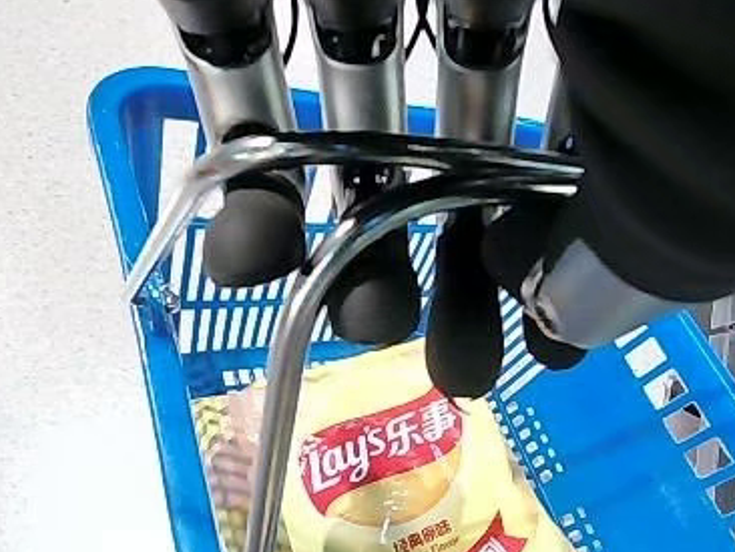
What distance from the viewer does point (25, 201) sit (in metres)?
0.71

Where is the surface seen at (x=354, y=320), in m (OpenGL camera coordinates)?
(-0.003, -0.009, -0.123)

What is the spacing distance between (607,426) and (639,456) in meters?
0.03

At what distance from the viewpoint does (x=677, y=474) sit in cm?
32.9

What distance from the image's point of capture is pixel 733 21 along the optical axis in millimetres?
53

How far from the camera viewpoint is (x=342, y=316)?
0.12 m

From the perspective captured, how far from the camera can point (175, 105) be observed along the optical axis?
0.28 meters

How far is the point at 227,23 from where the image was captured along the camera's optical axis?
0.329ft

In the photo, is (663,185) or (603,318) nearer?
(663,185)

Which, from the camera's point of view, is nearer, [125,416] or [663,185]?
[663,185]

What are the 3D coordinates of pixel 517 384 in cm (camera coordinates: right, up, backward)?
(10.3, -7.5, -42.7)

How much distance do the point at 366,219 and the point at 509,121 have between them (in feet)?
0.17

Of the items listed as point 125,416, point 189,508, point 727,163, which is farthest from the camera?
point 125,416

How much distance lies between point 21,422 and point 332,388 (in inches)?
18.56

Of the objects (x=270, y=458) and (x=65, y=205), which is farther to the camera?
(x=65, y=205)

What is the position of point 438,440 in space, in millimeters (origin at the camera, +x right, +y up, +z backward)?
(33, -76, -283)

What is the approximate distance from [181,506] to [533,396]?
28.1 centimetres

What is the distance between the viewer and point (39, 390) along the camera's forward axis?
63.1cm

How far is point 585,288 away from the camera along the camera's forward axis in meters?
0.10

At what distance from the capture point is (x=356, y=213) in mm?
108

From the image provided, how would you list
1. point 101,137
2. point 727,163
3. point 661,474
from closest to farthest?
point 727,163 < point 101,137 < point 661,474

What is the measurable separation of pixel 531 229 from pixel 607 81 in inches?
2.13

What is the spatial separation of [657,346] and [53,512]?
0.56 meters
